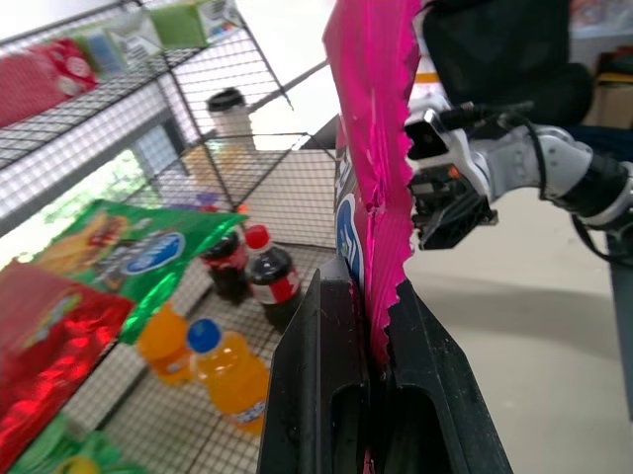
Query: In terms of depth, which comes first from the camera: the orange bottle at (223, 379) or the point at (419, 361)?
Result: the point at (419, 361)
